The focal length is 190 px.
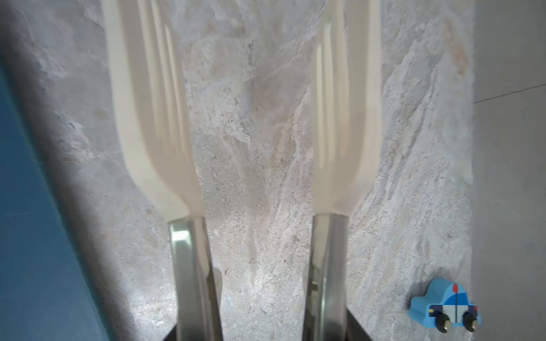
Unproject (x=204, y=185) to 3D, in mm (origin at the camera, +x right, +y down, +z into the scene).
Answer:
(-46, 1, 149)

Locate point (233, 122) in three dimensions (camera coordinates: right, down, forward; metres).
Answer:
(-0.024, -0.046, 0.151)

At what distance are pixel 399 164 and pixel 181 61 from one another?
0.213 meters

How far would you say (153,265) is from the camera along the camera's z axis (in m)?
0.144

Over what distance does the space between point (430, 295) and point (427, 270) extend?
0.075ft

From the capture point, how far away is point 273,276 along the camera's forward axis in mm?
168

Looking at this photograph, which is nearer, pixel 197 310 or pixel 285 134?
pixel 197 310

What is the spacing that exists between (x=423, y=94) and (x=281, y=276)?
8.51 inches

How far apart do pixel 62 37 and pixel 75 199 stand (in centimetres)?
9.8

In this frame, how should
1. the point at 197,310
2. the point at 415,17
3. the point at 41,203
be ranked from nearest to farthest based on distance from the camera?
the point at 197,310, the point at 41,203, the point at 415,17

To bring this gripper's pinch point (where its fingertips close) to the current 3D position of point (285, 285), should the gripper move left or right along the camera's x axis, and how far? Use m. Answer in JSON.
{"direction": "right", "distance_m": 0.022}

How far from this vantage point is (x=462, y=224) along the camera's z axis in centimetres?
21.7

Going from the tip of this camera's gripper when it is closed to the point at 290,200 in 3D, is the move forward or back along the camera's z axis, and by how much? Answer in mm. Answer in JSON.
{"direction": "forward", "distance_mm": 72}

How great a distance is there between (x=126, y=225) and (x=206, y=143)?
0.079m

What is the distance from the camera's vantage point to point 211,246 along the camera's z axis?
0.153m

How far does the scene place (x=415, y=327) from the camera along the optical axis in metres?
0.211

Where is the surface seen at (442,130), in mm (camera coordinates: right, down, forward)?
(188, -52, 201)

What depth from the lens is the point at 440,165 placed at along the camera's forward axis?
20.3cm

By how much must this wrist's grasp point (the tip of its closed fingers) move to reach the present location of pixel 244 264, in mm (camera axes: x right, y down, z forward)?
(-14, 13, 67)

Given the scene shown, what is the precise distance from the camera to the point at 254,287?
0.164 metres

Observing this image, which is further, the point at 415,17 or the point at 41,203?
the point at 415,17

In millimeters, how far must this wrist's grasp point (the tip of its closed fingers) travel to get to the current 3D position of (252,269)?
71

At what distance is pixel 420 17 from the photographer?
184 millimetres

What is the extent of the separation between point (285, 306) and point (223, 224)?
9.1 cm

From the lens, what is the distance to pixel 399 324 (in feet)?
0.673

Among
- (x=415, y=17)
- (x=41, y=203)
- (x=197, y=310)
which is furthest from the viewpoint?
(x=415, y=17)
